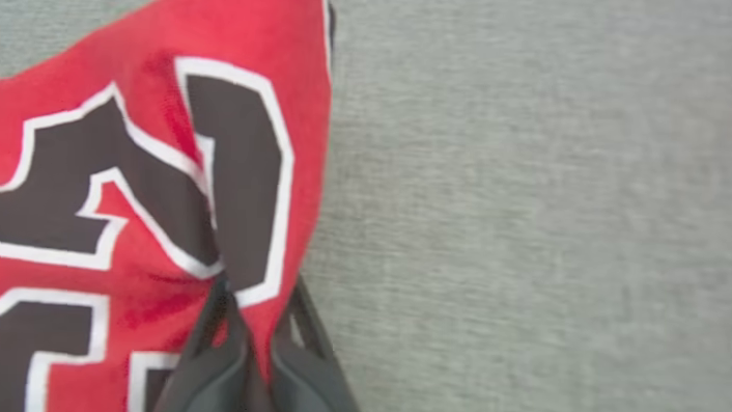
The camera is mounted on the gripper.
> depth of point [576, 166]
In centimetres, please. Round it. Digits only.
15
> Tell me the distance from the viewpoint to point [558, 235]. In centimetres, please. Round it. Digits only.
14
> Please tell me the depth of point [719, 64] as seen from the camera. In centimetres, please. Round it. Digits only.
18
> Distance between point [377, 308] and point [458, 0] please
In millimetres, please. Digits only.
119
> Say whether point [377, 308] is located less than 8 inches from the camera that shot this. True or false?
True.
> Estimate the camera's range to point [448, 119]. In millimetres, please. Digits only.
160
